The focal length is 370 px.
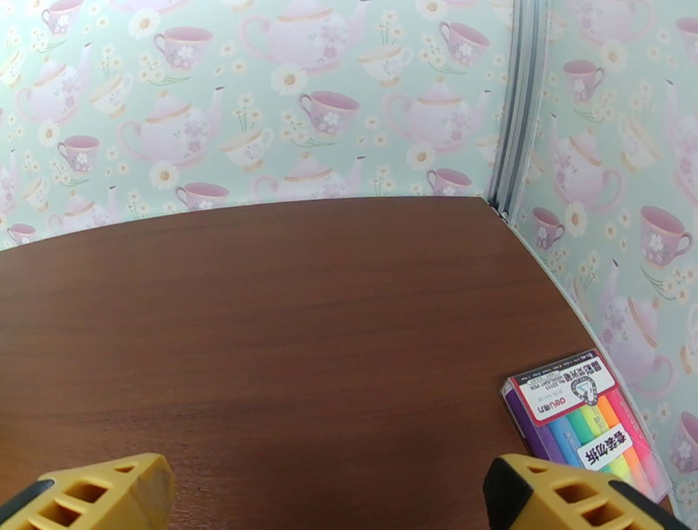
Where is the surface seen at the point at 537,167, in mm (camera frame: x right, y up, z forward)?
(257, 160, 395)

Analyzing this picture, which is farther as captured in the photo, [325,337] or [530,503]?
[325,337]

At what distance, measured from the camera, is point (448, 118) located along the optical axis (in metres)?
0.405

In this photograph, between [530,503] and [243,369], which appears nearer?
[530,503]

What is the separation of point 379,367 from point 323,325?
5.3cm

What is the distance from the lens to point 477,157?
0.445 meters

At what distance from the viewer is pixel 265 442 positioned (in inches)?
7.67

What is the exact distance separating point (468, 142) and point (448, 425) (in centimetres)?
37.2

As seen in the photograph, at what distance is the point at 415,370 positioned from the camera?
235 mm

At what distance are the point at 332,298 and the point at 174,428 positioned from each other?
15.3 centimetres

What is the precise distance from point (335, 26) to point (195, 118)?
19.1 centimetres

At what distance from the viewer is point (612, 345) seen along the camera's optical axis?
290mm

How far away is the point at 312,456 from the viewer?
0.190 m

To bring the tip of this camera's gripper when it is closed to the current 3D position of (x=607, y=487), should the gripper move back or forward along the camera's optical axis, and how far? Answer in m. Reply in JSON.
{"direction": "back", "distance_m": 0.031}

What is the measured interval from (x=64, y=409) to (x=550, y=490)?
0.281 meters

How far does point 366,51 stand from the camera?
0.343 m

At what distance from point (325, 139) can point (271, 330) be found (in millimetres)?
259

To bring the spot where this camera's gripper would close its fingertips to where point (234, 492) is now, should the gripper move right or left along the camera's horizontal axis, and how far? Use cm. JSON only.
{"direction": "left", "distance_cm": 5.7}

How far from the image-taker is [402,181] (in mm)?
457

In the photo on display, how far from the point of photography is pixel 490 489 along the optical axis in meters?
0.088

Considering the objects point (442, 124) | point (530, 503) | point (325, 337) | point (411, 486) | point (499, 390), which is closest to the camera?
point (530, 503)

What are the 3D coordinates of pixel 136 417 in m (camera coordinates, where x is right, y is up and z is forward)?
(-0.129, -0.080, 0.200)

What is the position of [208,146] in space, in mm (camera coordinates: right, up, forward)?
(-153, 173, 392)

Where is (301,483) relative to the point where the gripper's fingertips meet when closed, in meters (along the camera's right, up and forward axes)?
(-0.021, -0.053, 0.087)

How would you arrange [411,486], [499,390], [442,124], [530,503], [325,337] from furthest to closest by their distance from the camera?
[442,124] → [325,337] → [499,390] → [411,486] → [530,503]

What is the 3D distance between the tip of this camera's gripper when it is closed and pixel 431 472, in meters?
0.115

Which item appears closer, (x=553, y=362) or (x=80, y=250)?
(x=553, y=362)
